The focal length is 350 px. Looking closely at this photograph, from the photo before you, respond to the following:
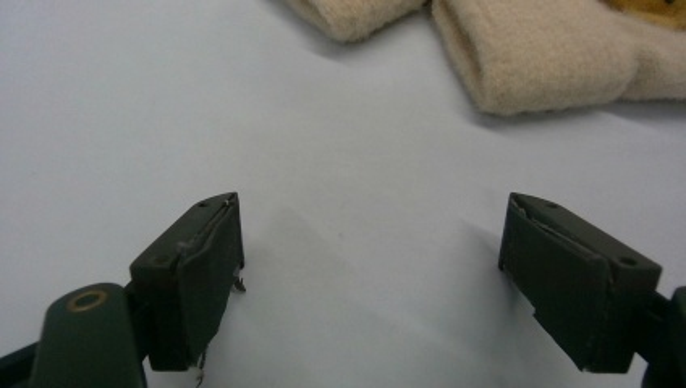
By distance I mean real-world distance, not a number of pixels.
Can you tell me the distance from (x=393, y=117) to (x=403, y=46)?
0.133ft

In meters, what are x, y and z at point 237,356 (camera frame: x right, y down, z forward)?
(-0.029, 0.045, 0.096)

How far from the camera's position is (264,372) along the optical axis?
3.71 inches

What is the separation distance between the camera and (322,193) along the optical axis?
0.390ft

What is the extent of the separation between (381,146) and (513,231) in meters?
0.057

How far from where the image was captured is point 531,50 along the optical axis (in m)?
0.120

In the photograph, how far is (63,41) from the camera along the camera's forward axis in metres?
0.153

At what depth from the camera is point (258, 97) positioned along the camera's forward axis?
138mm

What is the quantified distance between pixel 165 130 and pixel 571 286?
0.133 metres

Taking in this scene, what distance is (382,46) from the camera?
0.501 ft

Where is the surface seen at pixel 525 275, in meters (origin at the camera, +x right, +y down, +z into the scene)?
(0.042, 0.019, 0.081)

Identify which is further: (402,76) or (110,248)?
(402,76)

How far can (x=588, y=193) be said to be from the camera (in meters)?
0.121

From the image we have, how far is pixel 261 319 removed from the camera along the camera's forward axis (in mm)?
100

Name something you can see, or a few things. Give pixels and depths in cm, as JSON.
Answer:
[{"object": "tan gloves", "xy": [536, 49], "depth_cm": 12.0}]

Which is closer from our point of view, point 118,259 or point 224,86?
point 118,259

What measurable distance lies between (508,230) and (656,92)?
0.334ft

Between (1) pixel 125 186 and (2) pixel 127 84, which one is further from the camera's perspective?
(2) pixel 127 84
